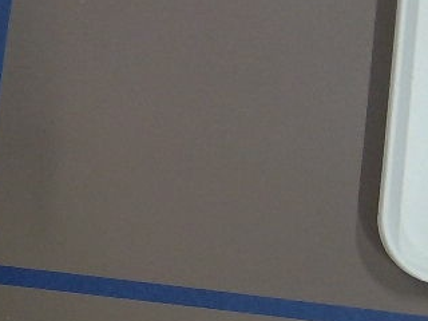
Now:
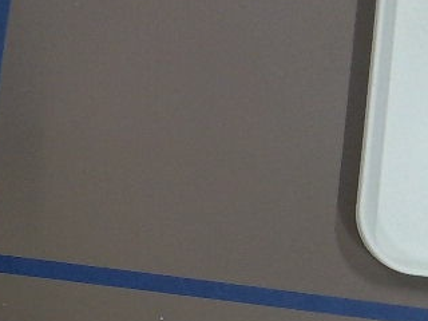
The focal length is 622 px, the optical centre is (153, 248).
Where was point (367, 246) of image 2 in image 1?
[389, 254]
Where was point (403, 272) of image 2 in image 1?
[427, 281]
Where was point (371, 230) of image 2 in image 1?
[393, 237]
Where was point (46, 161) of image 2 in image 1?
[50, 166]
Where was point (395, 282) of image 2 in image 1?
[418, 292]
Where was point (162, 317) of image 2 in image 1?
out of view
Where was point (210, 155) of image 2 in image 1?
[223, 159]
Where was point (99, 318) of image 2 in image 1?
out of view
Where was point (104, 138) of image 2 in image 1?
[112, 142]
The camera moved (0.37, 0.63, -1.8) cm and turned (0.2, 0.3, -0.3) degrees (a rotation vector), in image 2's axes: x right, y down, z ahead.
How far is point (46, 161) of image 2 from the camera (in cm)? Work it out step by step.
Match in image 1: (50, 166)
Lens distortion: small
With the camera's turn undone = (50, 166) rotated by (-0.2, -0.3, 0.3) degrees = (47, 168)
Shift in y = 168 − 161 = 7 px, too small to triangulate
Depth by eye ≈ 35.1 cm
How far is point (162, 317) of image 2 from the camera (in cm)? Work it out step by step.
Match in image 1: out of view, so can't triangulate
Depth by eye ≈ 34.9 cm
